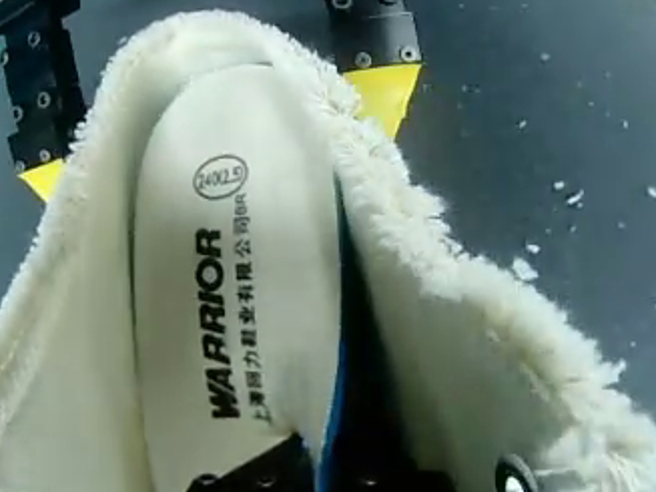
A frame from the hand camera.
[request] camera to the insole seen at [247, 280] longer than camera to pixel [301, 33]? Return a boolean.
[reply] false
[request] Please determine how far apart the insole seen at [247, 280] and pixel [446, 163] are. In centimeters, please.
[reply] 7.9 cm
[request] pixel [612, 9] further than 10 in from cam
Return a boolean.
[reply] false
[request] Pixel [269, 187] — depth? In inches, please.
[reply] 3.8 in
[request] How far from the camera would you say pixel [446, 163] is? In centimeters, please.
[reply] 13.7 cm
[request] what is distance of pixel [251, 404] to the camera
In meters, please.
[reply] 0.095 m
